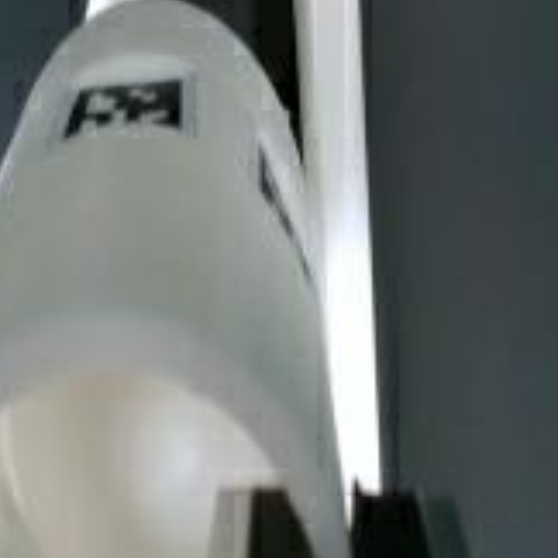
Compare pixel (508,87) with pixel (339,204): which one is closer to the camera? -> pixel (339,204)
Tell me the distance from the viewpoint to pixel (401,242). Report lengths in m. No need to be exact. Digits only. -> 0.27
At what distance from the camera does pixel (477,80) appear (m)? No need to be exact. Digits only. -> 0.26
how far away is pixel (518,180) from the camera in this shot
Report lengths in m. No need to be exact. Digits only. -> 0.28
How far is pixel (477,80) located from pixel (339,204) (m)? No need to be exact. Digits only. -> 0.09
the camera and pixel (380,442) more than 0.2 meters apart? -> Yes.
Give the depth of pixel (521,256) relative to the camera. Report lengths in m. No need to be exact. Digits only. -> 0.28
